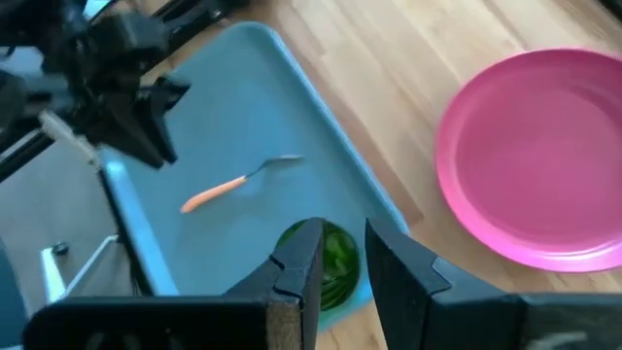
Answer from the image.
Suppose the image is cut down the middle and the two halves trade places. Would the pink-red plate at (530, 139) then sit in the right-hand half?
No.

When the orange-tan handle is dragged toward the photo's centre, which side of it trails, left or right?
Left.

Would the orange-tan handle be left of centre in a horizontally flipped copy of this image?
No.

